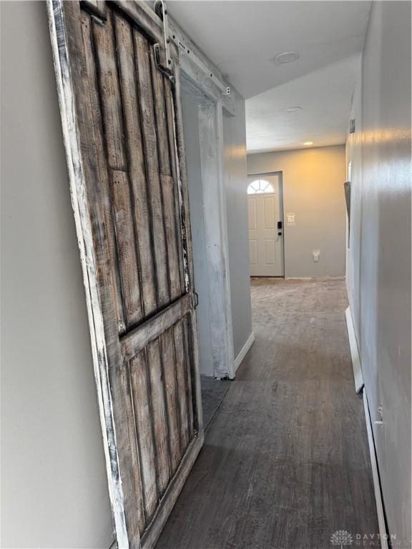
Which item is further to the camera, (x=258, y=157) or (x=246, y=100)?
(x=258, y=157)

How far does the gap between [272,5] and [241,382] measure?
2.56 m

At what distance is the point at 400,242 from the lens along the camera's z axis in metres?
1.19

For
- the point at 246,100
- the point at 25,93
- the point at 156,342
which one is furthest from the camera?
the point at 246,100

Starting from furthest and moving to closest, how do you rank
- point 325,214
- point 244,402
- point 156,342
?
point 325,214 > point 244,402 > point 156,342

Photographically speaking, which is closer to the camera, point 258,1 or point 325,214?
point 258,1

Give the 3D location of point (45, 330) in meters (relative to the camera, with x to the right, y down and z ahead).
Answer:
(-0.51, 0.18, 1.11)

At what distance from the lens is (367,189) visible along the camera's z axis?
2.29 metres

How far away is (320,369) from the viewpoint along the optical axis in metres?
3.05

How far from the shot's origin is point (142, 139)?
147 cm

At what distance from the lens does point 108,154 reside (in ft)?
4.10

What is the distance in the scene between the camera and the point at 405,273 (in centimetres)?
110

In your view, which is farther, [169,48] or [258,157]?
[258,157]

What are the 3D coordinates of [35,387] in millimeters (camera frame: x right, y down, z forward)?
(-521, 346, 1066)

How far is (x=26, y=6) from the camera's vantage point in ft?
3.41

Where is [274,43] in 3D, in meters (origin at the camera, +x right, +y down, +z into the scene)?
(0.44, -1.50, 2.27)

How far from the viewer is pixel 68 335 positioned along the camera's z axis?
1.20m

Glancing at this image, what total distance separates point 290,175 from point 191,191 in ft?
14.4

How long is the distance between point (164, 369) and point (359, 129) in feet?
8.29

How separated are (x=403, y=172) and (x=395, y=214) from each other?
7.9 inches

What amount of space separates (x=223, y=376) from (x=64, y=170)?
2.27m

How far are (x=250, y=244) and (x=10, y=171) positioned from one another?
21.4ft

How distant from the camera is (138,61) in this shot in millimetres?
1441
